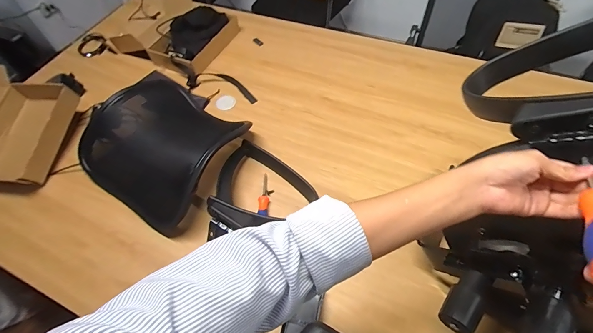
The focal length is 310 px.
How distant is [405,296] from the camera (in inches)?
26.96

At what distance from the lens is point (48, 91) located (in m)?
1.02

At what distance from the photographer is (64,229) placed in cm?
93.7

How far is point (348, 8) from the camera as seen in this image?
7.442ft

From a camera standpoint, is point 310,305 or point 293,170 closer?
point 310,305

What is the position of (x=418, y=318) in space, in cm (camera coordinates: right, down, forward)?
(26.2, 32.8, 66.5)

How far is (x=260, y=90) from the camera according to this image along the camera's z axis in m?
1.09

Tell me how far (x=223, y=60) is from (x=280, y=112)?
0.36 meters

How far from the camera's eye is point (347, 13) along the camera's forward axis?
2.29 metres

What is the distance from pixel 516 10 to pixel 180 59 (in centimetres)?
120.8

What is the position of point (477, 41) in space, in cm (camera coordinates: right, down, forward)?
(70.4, -48.7, 119.6)

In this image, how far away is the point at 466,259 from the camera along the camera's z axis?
571 millimetres

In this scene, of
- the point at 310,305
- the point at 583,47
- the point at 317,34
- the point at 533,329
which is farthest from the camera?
the point at 317,34

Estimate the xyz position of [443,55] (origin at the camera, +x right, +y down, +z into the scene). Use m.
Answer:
(0.566, -0.429, 1.185)

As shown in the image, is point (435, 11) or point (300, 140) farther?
point (435, 11)

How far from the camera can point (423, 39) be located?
4.749ft

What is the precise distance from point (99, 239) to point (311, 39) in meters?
1.05

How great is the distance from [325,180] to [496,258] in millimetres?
441

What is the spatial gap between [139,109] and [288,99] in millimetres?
517

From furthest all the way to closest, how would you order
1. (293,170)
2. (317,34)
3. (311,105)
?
(317,34)
(311,105)
(293,170)

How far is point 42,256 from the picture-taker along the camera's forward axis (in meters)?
0.95

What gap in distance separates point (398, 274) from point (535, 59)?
0.50 metres
